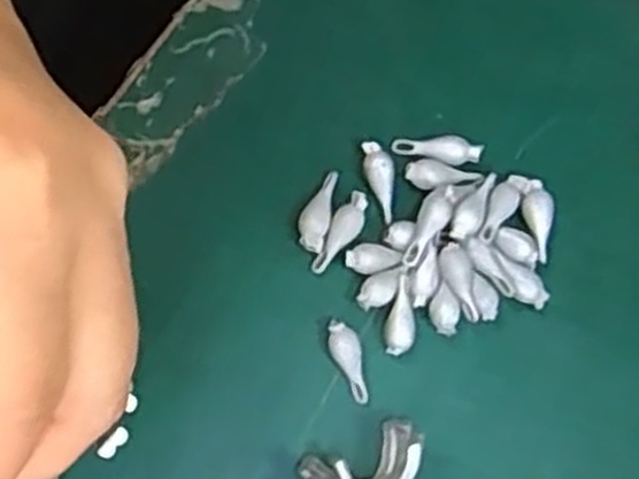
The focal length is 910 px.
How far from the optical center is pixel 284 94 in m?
0.25

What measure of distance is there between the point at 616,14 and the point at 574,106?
31mm

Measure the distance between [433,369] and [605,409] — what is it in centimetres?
4.6

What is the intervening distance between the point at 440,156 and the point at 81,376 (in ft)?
0.40

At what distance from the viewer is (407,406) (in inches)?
9.38

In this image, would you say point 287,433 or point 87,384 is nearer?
point 87,384

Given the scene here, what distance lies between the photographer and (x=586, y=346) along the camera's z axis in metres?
0.25

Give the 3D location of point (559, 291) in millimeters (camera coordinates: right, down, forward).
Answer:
(62, 14, 250)

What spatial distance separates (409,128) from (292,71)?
0.116ft

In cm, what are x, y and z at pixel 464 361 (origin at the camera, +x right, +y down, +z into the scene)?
(3.7, 3.2, 24.3)

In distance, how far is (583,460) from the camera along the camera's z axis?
0.24 metres

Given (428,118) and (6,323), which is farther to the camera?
(428,118)

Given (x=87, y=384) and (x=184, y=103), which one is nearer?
(x=87, y=384)

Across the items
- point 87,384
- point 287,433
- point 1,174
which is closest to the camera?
point 1,174

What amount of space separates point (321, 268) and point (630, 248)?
3.31 inches

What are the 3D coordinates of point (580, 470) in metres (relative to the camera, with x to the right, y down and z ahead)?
(0.066, 0.059, 0.243)

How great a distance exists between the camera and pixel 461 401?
0.793 feet

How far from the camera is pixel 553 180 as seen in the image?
0.25 meters

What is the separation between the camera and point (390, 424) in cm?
23.4

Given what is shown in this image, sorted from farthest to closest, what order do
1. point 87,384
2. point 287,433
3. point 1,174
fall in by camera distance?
point 287,433 → point 87,384 → point 1,174

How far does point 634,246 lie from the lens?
257 mm

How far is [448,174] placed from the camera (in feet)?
0.81

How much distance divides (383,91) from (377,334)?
6.7cm
